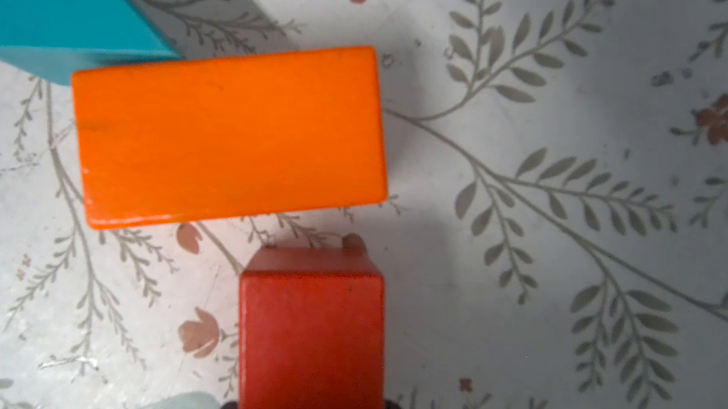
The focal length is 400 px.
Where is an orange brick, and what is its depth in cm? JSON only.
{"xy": [226, 136], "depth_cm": 8.0}
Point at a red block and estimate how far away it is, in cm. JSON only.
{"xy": [310, 293], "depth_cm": 7.8}
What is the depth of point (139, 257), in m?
0.11
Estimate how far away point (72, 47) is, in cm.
7.9
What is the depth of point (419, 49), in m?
0.11
